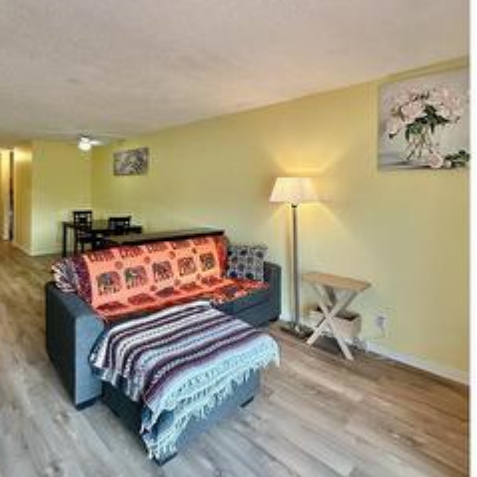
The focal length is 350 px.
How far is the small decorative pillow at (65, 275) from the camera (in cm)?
249.2
